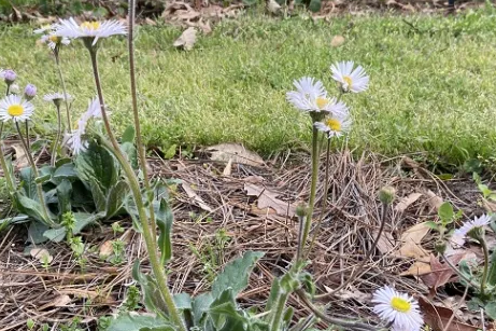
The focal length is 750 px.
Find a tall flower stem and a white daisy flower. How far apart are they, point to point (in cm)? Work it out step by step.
Tall flower stem: pixel (140, 208), depth ≈ 56.4 cm
White daisy flower: pixel (88, 29), depth ≈ 52.6 cm
Gap across the image ≈ 13.0 cm
Depth gap = 56.4 − 52.6 = 3.8 cm
Straight-line distance = √(gap across the image² + depth gap²) = √(13.0² + 3.8²) = 13.5 cm
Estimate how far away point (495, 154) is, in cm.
92.8
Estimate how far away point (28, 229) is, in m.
0.824
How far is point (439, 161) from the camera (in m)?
0.953
